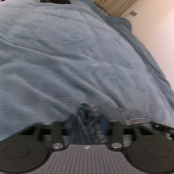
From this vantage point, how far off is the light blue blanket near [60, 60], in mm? It's roughly 206 mm from the lens.
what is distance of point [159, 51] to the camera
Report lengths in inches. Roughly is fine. Roughly 35 in from the viewpoint.
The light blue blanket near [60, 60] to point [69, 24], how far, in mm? It comes to 241 mm.
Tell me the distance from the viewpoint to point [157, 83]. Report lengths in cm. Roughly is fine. Somewhere near 65 cm.
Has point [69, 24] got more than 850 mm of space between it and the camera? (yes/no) no
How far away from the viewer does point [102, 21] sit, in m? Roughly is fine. I'd say 0.71 m.
